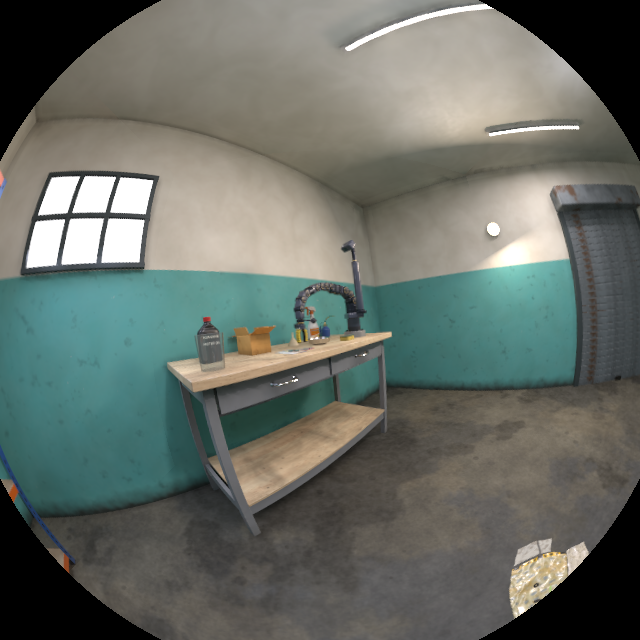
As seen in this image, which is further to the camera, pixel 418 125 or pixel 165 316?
pixel 418 125

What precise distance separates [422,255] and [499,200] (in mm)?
1309

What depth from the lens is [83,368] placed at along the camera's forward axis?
0.616 metres

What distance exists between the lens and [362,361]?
143.0 centimetres

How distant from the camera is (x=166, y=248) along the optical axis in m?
1.039

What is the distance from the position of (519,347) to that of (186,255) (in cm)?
324.8

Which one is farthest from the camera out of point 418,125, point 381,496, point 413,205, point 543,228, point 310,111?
point 413,205

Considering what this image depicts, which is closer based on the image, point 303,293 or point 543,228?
point 303,293

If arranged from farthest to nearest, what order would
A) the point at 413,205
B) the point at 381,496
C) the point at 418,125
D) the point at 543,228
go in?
the point at 413,205 > the point at 543,228 > the point at 418,125 > the point at 381,496

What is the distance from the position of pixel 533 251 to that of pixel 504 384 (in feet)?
5.202

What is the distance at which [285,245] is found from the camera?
1778mm

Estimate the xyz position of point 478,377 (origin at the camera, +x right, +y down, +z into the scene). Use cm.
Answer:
(191.3, 69.4, 204.2)

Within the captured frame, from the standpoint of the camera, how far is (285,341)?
5.601 ft

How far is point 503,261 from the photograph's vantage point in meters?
1.761

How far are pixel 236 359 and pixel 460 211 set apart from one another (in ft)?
9.292

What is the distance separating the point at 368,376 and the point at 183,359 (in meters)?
2.161

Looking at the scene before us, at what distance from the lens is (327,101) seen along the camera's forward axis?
1.028m

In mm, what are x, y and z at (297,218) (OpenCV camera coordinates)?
(-217, -978, 1909)

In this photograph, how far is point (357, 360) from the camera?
138.4 cm

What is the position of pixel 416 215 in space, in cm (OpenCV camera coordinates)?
(128.0, -138.6, 242.5)

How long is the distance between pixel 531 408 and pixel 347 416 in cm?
186.0

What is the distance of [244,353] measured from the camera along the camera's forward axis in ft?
3.840

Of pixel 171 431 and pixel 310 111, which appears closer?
pixel 171 431
